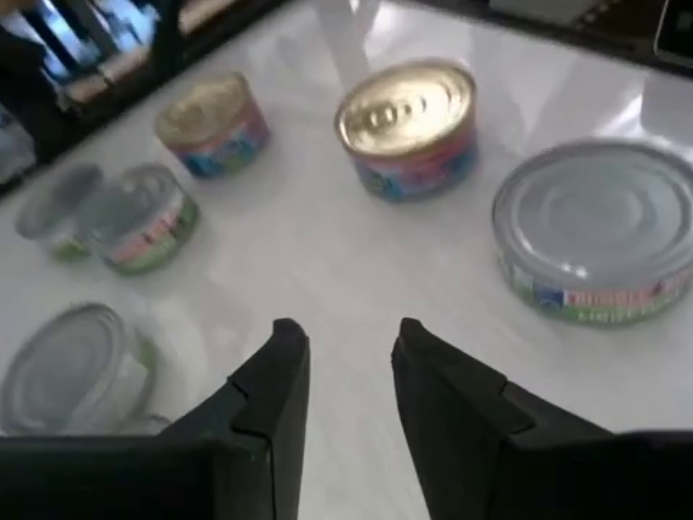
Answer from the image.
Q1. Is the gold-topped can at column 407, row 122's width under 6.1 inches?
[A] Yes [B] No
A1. A

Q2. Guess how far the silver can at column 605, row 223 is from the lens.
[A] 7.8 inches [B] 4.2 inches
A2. A

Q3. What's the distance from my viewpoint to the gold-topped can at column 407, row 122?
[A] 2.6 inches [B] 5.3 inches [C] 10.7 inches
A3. C

